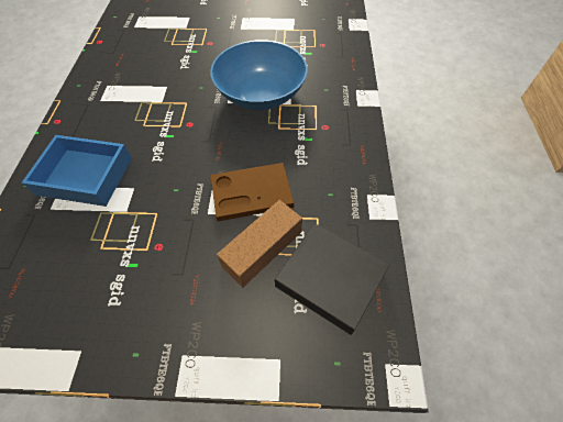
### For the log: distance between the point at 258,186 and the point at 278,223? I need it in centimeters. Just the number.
8.6

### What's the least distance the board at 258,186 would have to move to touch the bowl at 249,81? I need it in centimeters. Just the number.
9.9

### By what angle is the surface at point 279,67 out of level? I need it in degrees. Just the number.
44

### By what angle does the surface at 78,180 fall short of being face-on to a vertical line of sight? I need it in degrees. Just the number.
0

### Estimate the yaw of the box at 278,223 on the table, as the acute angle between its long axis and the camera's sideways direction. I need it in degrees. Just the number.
46

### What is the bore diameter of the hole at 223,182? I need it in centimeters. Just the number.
2.2

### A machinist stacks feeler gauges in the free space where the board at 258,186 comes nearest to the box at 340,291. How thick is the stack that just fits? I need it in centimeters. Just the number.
4.6

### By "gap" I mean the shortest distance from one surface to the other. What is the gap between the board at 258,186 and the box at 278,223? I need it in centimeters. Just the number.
0.8

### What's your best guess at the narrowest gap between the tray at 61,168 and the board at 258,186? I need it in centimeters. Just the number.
13.4

